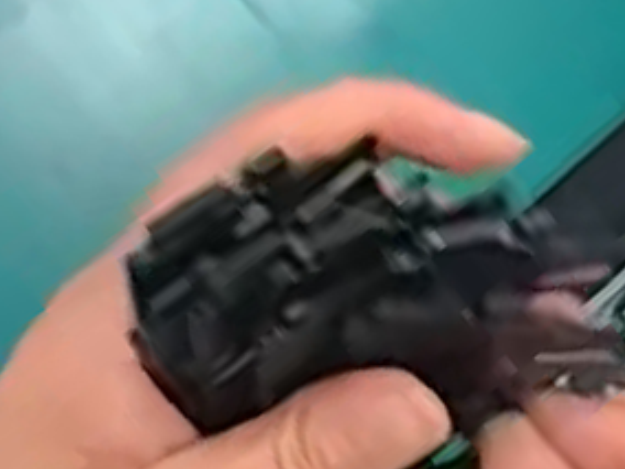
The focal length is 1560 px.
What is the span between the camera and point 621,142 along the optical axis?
1.235ft

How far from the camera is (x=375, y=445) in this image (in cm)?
25.4

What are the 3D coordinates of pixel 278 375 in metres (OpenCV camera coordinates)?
(-0.005, 0.023, 0.258)

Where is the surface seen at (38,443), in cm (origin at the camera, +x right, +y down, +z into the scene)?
(-4.3, 3.4, 26.1)

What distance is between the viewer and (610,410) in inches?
10.41

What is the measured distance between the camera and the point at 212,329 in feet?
0.807

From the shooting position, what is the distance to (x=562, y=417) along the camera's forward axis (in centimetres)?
26.7

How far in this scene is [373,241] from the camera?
24.1 centimetres

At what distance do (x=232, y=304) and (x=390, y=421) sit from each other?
0.032 m

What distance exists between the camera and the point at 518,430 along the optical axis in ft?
0.888

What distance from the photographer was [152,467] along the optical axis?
0.263 metres

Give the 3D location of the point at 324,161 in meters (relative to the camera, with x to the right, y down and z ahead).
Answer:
(0.002, -0.012, 0.253)

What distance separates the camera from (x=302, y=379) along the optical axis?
0.261m
